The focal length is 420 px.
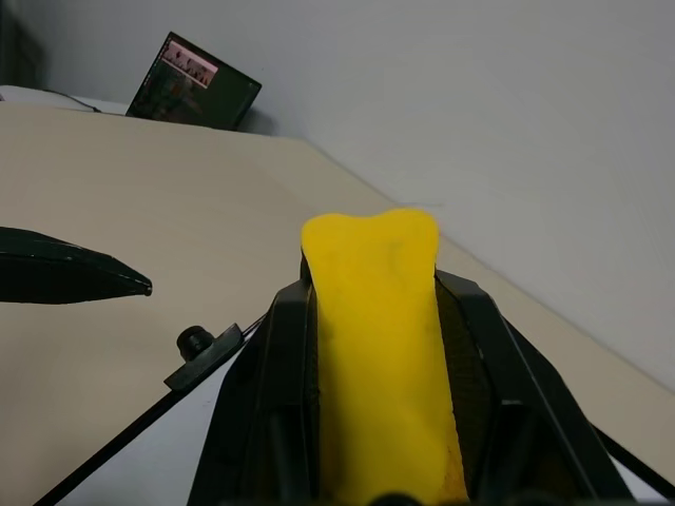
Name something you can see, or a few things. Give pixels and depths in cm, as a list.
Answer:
- eraser [380,357]: 8.5 cm

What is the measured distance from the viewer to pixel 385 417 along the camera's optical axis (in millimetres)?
82

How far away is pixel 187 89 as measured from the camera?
909 millimetres

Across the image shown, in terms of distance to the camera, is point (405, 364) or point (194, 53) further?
point (194, 53)

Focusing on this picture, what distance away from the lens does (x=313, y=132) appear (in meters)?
0.829

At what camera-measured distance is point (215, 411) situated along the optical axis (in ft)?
0.209

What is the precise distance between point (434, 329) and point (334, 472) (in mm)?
34

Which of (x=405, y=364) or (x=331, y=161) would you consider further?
(x=331, y=161)

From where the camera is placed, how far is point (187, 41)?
2.932 ft

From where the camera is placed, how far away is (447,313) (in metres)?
0.085

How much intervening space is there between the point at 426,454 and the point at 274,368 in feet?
0.119

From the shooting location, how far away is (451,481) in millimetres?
77

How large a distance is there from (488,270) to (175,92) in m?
0.762

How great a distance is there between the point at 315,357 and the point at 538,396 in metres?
0.037

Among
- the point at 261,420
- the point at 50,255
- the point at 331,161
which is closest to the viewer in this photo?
the point at 261,420

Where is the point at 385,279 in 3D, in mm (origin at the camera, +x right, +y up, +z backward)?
(12, -6, -94)

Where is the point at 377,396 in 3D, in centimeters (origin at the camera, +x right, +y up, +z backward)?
(0.9, -2.9, -8.3)

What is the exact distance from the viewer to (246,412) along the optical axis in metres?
0.063
